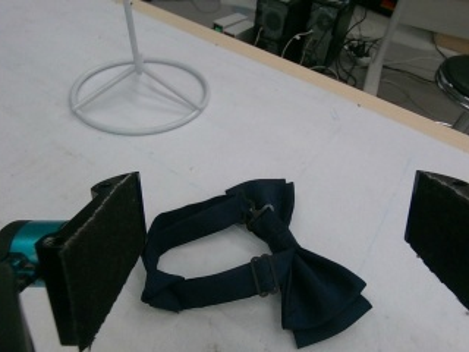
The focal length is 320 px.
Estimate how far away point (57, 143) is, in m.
0.267
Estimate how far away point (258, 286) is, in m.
0.176
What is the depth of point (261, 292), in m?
0.177
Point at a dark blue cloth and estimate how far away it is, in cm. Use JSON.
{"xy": [320, 288], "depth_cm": 18.3}
